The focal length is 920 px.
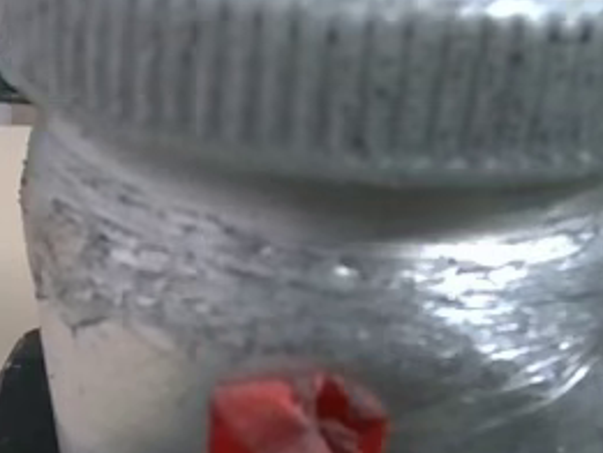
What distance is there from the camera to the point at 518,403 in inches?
2.27

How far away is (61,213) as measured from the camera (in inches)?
2.30

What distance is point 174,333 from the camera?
0.056m

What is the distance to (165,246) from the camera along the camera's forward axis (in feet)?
0.183

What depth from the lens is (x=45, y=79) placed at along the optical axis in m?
0.056

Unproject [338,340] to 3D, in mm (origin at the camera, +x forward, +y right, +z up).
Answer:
(55, 2, -7)

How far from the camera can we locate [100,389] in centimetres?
5.8

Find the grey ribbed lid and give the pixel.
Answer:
(368, 17)

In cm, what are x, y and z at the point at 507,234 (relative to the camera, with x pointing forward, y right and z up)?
(5.6, 1.2, -0.1)

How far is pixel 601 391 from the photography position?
6.0 cm

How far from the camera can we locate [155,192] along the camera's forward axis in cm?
5.5
